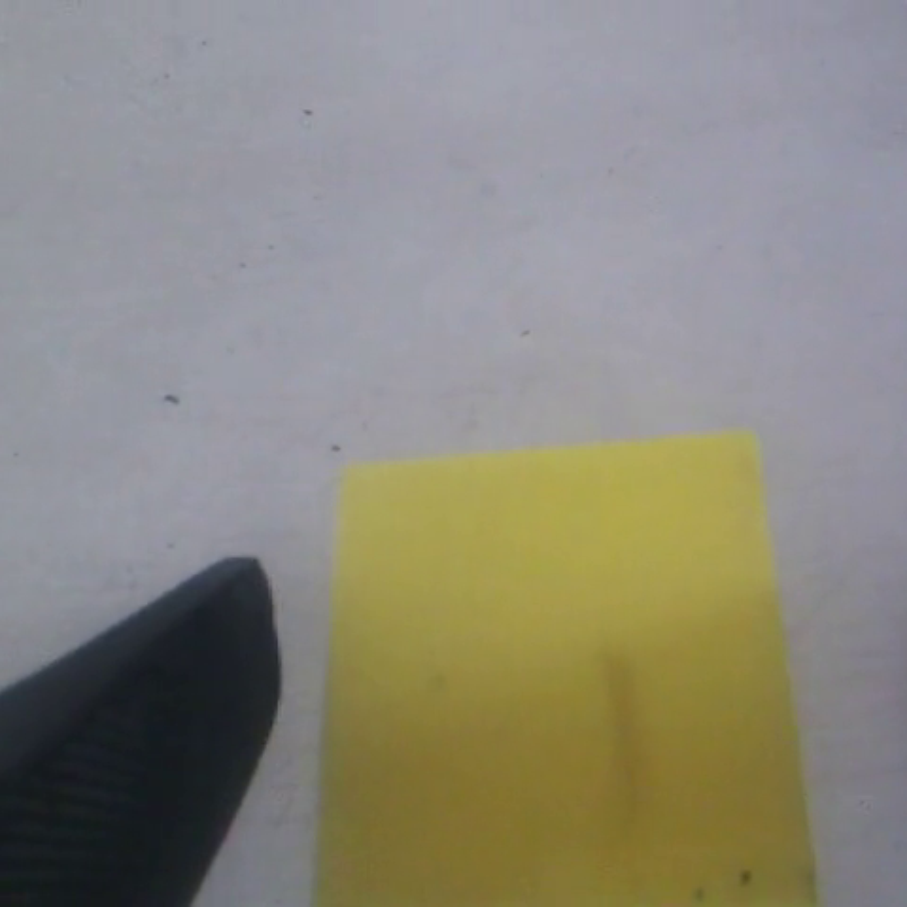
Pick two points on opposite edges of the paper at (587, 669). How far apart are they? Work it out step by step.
True size ~ 5.9 cm
Edges: (329, 669), (785, 669)
Size in pixels = 785 - 329 = 456 px
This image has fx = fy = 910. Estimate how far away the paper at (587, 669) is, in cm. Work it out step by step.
Depth = focal length * true size / size in pixels = 910 * 5.9 / 456 = 11.8 cm
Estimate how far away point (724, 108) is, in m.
0.23
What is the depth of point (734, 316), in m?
0.20
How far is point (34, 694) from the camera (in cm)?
8.0
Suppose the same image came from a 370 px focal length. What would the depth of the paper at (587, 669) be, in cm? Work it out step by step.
Depth = focal length * true size / size in pixels = 370 * 5.9 / 456 = 4.8 cm
